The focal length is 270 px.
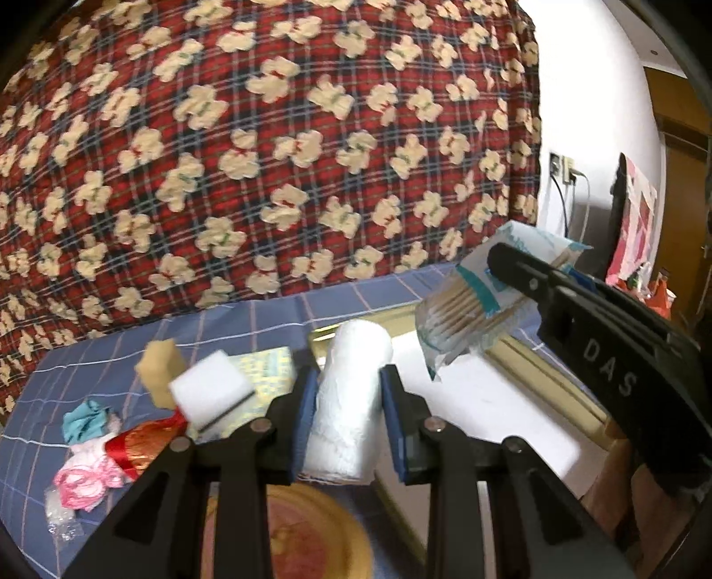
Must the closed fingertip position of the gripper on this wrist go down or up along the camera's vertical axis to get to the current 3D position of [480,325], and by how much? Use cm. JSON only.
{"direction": "up", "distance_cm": 2.3}

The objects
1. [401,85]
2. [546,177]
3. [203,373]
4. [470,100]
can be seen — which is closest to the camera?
[203,373]

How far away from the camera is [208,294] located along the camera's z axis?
41.7 centimetres

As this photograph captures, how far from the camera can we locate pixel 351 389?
0.352 feet

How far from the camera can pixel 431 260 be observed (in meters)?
0.550

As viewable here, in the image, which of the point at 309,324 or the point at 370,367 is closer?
the point at 370,367

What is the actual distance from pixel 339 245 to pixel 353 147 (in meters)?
0.172

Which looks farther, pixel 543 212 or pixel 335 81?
pixel 543 212

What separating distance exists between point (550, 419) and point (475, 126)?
0.527m

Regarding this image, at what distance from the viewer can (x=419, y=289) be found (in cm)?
46.6

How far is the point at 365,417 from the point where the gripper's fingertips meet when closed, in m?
0.032

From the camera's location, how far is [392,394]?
9.5 centimetres

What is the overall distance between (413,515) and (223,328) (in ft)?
1.148

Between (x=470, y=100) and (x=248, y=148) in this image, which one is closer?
(x=248, y=148)

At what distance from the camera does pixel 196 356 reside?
32.5cm

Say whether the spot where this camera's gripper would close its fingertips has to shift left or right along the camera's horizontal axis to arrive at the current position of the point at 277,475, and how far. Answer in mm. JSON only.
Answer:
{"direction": "left", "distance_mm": 19}

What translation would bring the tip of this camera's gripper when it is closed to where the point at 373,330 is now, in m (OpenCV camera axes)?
(0.013, -0.022, 0.004)

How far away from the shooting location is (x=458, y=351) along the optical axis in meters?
0.145

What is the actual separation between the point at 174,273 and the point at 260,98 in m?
0.296

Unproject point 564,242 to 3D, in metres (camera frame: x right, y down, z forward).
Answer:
(0.108, -0.031, 0.101)

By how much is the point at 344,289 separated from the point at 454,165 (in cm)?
32.8

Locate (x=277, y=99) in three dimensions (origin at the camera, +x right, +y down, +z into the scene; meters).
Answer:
(-0.101, -0.292, 0.299)

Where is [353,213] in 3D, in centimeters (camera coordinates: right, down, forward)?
(0.9, -15.7, 44.8)

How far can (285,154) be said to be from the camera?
1.148ft

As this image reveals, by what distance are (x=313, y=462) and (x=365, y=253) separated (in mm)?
437

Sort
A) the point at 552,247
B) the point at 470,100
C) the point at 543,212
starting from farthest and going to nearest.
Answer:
the point at 543,212, the point at 470,100, the point at 552,247

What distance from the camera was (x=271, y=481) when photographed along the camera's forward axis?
0.210 ft
